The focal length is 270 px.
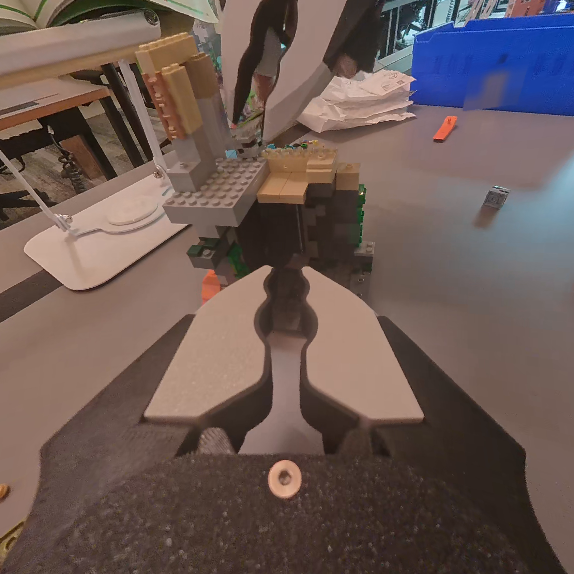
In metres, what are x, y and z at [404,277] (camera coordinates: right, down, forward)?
(0.100, -0.007, 0.234)

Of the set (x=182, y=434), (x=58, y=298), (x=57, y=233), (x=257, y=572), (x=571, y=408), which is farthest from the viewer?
(x=57, y=233)

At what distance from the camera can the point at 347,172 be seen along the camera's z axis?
0.19m

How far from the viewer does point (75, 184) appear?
131.6 cm

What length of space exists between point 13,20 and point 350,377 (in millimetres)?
328

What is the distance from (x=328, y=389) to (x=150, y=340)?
7.68 inches

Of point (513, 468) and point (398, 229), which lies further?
point (398, 229)

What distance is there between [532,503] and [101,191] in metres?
0.56

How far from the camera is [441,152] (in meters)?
0.38

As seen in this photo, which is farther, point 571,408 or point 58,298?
point 58,298

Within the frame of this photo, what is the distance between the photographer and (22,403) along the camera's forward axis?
0.20 m

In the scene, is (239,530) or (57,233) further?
(57,233)

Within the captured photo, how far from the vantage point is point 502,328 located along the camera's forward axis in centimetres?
19.0

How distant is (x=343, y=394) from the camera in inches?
2.68

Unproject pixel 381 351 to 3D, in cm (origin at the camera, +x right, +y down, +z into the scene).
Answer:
(2.8, 1.9, 8.1)

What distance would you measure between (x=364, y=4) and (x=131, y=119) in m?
1.47

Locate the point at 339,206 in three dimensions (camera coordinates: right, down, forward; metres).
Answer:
(0.039, -0.059, 0.205)

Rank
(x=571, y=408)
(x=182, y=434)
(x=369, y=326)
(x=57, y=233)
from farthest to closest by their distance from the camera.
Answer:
(x=57, y=233), (x=571, y=408), (x=369, y=326), (x=182, y=434)

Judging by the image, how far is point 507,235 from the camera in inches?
9.94

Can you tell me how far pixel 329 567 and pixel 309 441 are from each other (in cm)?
12.9

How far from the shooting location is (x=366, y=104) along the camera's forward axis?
47.3 cm

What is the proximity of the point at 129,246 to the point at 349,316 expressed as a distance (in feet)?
0.97

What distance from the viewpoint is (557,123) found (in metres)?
0.40
